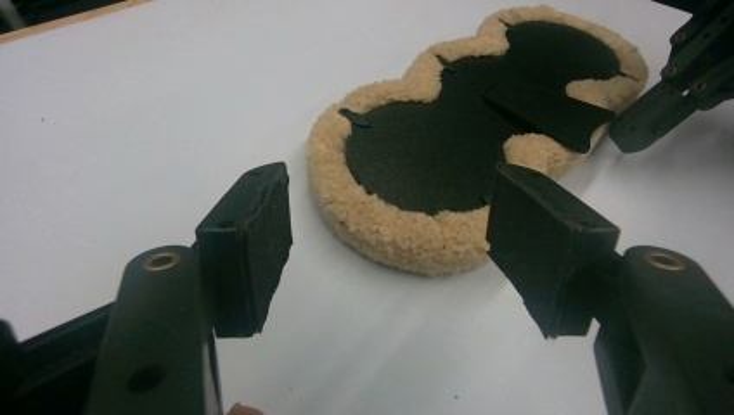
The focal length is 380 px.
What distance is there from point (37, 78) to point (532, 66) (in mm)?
350

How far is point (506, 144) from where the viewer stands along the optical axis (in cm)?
21.6

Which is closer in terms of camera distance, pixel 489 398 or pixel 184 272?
pixel 184 272

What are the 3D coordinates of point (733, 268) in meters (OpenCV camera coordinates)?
(0.203, 0.034, 0.205)

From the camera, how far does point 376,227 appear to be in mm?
175

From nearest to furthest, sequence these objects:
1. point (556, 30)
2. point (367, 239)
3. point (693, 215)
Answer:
point (367, 239) → point (693, 215) → point (556, 30)

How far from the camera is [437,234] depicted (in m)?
0.17

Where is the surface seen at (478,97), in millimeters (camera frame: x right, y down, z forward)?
(73, -70, 241)

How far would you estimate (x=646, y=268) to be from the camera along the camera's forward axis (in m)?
0.07

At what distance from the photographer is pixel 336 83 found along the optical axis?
0.936ft

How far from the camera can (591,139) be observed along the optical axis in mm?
223

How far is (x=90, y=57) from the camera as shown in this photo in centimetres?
28.2

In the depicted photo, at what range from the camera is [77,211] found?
19.5 cm

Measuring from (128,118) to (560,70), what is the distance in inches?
11.75

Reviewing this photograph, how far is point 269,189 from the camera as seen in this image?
0.305ft

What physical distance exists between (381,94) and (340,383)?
0.16 metres

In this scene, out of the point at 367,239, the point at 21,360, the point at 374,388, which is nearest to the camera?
the point at 21,360

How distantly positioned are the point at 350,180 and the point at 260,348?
8.8 centimetres

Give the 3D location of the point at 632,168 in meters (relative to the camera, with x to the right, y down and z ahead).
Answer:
(0.181, -0.026, 0.251)

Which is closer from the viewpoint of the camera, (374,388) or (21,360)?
(21,360)

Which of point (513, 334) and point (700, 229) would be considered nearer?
point (513, 334)
